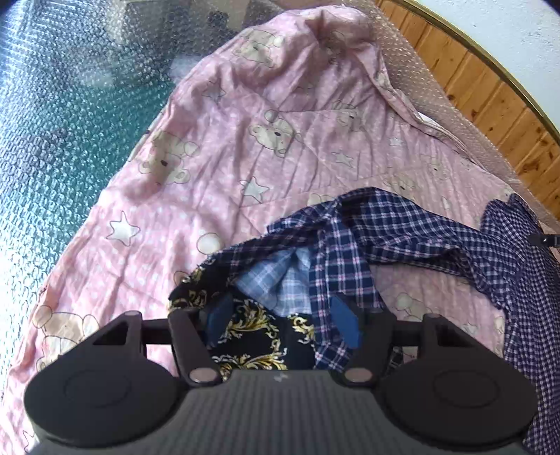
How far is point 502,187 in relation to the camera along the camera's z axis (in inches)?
17.02

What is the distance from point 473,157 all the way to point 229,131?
1.645ft

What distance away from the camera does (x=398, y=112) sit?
37.5cm

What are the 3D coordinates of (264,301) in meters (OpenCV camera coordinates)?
(-0.012, 0.041, 0.175)

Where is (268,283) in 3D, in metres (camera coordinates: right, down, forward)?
(-0.009, 0.029, 0.177)

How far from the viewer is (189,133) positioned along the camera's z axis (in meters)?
0.240

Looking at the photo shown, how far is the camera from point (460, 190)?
0.340 m

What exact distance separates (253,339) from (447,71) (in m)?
0.548

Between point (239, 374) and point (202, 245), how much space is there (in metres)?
0.136

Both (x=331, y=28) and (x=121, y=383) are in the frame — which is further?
(x=331, y=28)

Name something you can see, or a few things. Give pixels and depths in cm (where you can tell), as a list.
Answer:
- wooden panelled wall (490, 87)
- pink bear-and-star quilt (244, 139): 25.2 cm
- dark blue plaid shirt (402, 228): 23.7 cm

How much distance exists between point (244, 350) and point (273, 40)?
1.191 feet

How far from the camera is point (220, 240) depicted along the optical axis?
190 mm

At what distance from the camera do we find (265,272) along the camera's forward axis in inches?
7.03

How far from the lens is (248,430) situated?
4.3 centimetres

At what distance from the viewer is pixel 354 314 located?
0.101m

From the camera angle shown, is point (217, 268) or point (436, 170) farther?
point (436, 170)

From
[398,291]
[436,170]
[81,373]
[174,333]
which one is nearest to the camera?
[81,373]
